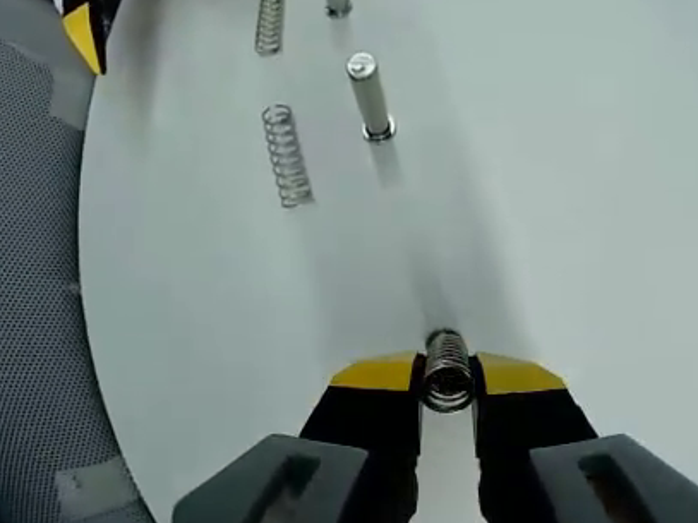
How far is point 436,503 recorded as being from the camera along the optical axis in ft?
0.468

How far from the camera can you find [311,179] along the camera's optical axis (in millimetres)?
179

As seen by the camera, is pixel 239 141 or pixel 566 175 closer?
pixel 566 175

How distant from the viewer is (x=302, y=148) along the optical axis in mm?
183

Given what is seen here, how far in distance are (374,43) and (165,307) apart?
0.628 ft

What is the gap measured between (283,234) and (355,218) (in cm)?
3.6

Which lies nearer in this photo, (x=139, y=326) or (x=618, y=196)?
(x=618, y=196)

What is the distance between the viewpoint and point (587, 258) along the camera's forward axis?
148 millimetres

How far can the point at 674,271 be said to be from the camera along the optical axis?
0.137 m

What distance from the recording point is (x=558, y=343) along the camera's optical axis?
14.5 cm

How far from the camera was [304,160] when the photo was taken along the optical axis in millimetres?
182

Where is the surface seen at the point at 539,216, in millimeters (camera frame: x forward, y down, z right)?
(156, -20, 90)

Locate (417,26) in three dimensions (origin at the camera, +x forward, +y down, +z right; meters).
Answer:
(0.185, -0.141, 0.036)

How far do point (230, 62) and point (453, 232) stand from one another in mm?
176

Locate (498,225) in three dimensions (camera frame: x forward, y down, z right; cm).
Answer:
(15.9, -1.6, 6.9)

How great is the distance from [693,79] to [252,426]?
35.7 centimetres

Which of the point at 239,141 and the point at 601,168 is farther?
the point at 239,141

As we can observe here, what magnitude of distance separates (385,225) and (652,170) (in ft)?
0.509

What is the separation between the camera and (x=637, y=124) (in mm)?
152

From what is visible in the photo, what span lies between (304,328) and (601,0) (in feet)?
0.973

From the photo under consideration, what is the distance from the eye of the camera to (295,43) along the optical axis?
0.197 m
